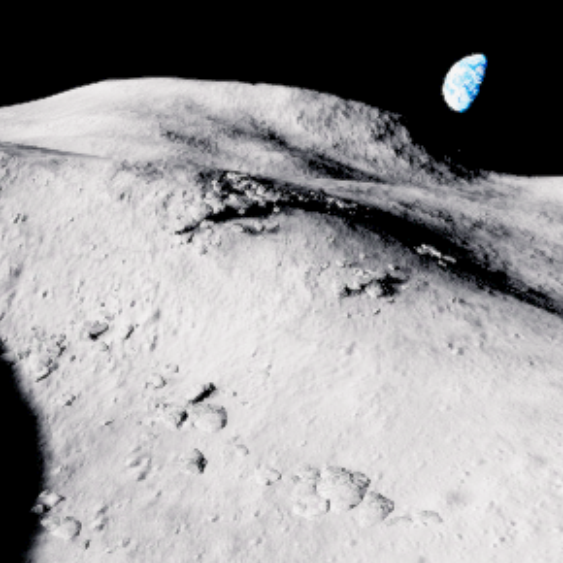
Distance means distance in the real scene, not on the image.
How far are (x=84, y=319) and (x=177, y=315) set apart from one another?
553 cm

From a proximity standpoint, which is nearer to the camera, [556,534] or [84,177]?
[556,534]

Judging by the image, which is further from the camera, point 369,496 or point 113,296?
point 113,296

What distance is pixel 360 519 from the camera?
2044cm

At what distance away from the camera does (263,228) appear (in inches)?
1751

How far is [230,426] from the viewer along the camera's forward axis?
28729 mm

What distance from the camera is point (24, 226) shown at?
44037mm

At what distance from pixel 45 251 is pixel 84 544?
24460 mm

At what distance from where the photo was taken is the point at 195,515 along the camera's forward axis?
23.0 m

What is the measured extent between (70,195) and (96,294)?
10.8 meters

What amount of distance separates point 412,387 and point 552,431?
7284mm

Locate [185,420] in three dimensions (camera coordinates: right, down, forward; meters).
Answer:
(-4.53, 6.72, 29.58)

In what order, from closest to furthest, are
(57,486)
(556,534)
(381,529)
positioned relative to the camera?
(556,534) → (381,529) → (57,486)

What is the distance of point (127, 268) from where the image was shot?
41.0m

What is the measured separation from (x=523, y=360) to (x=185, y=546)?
18118mm

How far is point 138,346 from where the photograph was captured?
35.7 m

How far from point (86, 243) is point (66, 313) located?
6382 millimetres

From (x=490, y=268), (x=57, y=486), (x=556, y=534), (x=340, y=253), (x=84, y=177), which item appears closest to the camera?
(x=556, y=534)

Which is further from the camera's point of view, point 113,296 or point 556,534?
point 113,296

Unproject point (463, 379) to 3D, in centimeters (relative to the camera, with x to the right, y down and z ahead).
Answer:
(853, 467, 2835)

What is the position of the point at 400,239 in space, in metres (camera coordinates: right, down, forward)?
(9.79, -3.23, 50.34)

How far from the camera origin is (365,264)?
4187 centimetres

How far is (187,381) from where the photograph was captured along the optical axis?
32685 mm
